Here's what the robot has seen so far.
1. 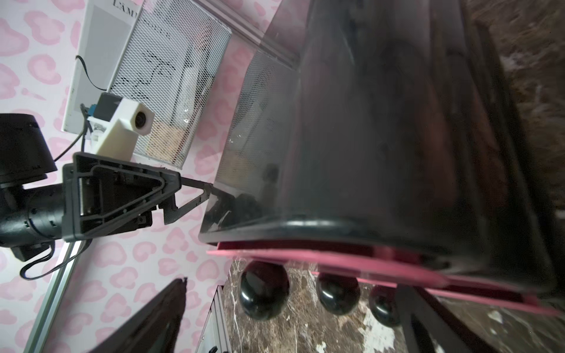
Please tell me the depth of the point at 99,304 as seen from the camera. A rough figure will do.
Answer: About 541mm from the camera.
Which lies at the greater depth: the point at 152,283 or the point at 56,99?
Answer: The point at 152,283 is the more distant one.
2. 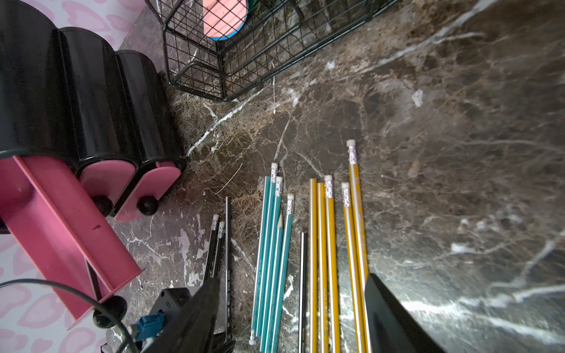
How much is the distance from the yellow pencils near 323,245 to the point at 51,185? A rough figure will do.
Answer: Roughly 261mm.
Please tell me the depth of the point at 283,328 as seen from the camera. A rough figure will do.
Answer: Maybe 216mm.
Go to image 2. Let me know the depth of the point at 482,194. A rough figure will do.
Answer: I'd estimate 127mm.
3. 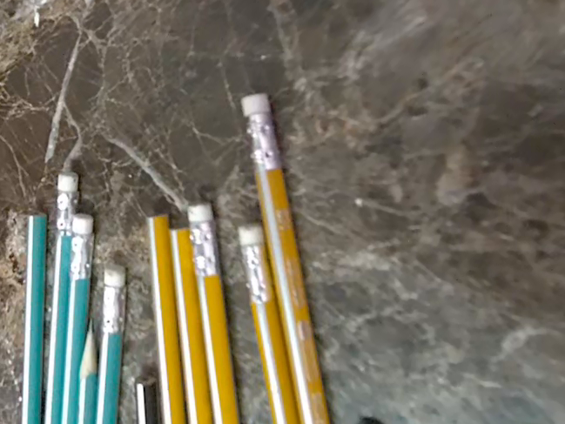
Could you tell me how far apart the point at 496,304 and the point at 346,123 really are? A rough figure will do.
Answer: That's roughly 50mm.
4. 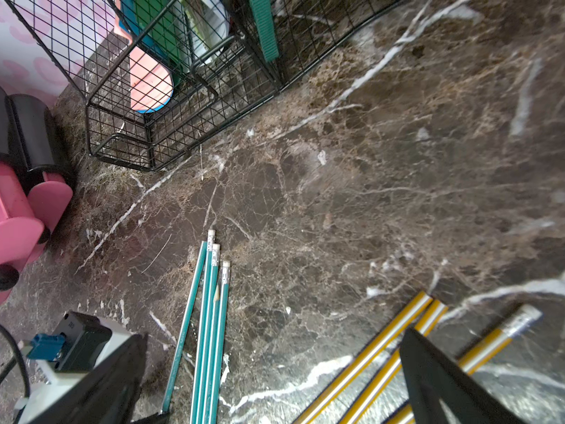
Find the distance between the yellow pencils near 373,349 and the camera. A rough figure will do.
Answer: That's 169mm.
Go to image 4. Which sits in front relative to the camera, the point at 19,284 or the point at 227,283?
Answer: The point at 227,283 is in front.
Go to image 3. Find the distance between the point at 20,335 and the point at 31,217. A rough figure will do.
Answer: It's about 48mm.
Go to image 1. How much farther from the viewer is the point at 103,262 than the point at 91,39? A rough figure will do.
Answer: Estimated 166mm.
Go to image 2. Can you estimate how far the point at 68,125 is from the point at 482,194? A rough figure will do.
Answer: Just about 380mm.
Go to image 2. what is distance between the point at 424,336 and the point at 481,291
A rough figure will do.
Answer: It comes to 107mm.
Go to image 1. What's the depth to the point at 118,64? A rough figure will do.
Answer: It's roughly 396mm from the lens.
